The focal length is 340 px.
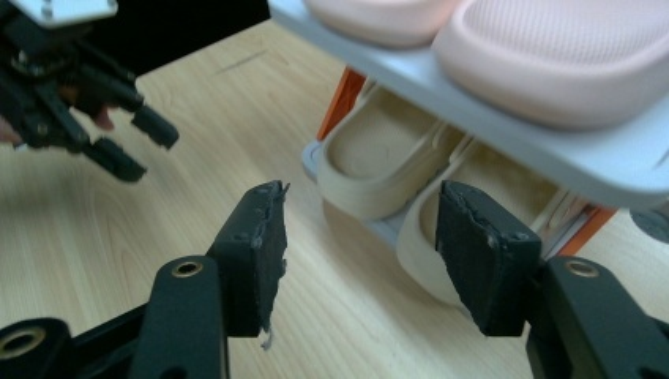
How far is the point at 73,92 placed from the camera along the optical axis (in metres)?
0.28

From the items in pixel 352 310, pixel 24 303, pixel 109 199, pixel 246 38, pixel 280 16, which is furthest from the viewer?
pixel 246 38

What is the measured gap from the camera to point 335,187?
0.28m

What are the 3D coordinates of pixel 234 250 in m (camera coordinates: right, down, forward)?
(-0.021, 0.013, 0.071)

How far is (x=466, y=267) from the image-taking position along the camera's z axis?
8.5 centimetres

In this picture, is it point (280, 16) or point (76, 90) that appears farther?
point (76, 90)

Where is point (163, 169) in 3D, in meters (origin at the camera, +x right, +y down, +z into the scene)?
(-0.186, -0.021, 0.373)

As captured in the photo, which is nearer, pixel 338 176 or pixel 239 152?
pixel 338 176

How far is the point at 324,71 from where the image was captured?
45.7 cm

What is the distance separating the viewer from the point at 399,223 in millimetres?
300

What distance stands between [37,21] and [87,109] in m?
0.09

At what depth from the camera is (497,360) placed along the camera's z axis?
0.24m

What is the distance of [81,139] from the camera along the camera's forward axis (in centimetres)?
24.2

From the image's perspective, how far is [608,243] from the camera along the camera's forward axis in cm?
28.7

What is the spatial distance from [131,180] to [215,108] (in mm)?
184

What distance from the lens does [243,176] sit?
0.36 metres

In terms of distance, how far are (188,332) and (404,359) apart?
230mm

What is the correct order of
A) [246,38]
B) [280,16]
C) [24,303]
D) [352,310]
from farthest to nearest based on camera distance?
1. [246,38]
2. [24,303]
3. [352,310]
4. [280,16]

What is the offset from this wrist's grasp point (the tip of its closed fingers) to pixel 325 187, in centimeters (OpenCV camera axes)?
(-1.5, -0.8, 17.4)

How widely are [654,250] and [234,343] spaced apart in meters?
0.35

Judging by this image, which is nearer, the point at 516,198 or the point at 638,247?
the point at 516,198

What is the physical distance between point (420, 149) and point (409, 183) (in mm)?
31

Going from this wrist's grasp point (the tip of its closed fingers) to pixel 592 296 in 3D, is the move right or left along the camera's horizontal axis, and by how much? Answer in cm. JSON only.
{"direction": "right", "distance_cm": 3.7}

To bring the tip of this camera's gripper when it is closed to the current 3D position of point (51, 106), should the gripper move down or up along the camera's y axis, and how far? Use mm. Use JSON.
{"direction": "up", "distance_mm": 65}

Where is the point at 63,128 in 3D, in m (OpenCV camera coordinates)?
(-0.191, -0.043, 0.240)

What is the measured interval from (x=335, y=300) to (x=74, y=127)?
0.761 ft

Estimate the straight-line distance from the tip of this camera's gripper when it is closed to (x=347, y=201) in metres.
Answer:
0.17
